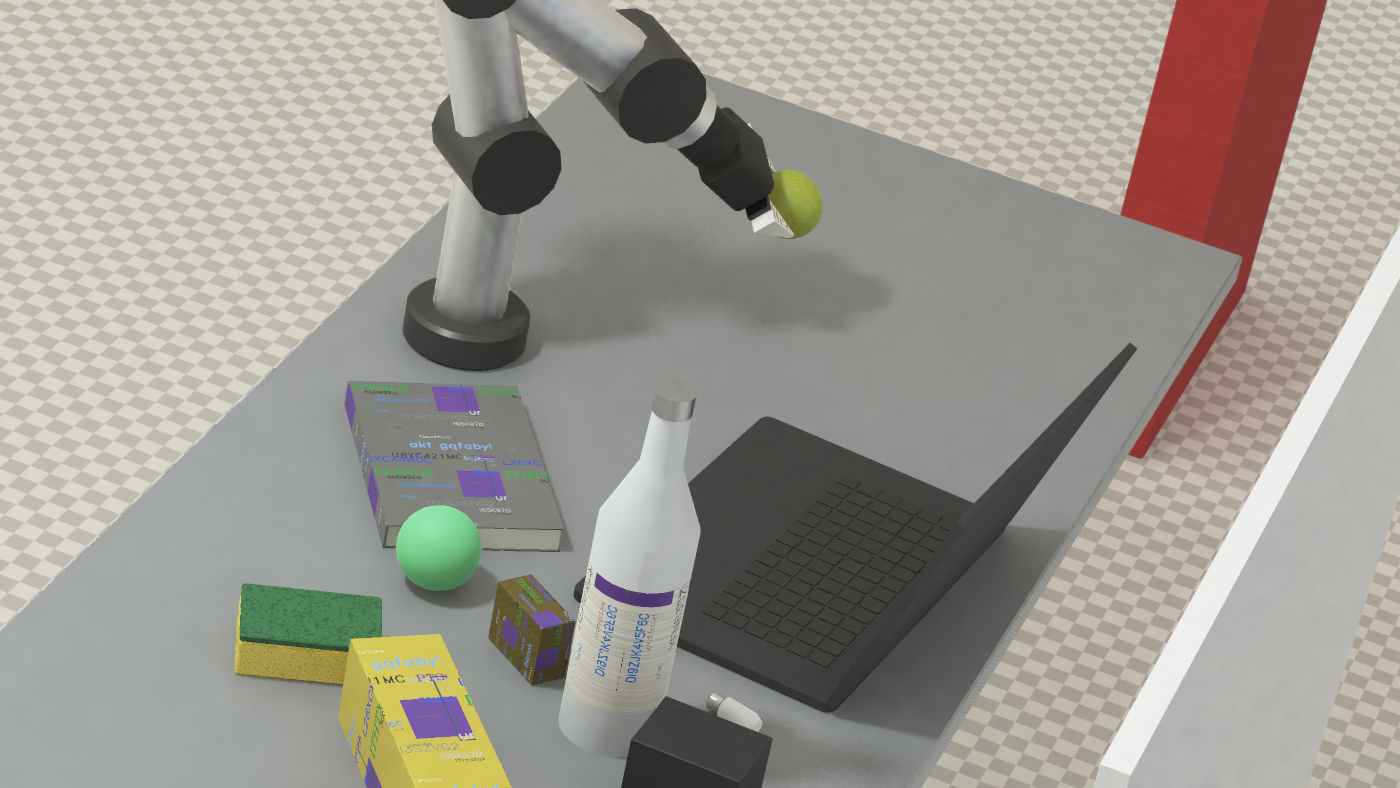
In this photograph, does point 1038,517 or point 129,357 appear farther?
point 129,357

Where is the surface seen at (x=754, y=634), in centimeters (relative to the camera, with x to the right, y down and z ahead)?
(4.3, 18.8, 323.6)

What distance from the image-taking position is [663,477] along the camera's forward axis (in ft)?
9.798

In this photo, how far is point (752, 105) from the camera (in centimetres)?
402.9

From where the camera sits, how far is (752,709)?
10.410ft

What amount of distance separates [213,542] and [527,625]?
0.902 feet

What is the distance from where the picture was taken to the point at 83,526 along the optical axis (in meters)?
4.460

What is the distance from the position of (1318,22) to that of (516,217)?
1.922 meters

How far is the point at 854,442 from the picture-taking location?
353.1 centimetres

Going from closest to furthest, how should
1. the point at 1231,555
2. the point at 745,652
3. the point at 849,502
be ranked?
the point at 1231,555 < the point at 745,652 < the point at 849,502

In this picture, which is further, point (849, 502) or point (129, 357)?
point (129, 357)

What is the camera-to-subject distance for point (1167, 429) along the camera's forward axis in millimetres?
5038

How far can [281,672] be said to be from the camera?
309.5 centimetres

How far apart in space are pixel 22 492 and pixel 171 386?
0.956ft

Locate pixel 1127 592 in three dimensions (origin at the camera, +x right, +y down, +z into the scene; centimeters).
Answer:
(48.6, 22.6, 471.2)

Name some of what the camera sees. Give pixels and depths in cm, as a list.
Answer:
- plug (733, 711): 314.0 cm
- book (453, 460): 335.5 cm

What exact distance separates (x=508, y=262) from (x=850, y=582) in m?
0.425

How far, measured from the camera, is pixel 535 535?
329.8cm
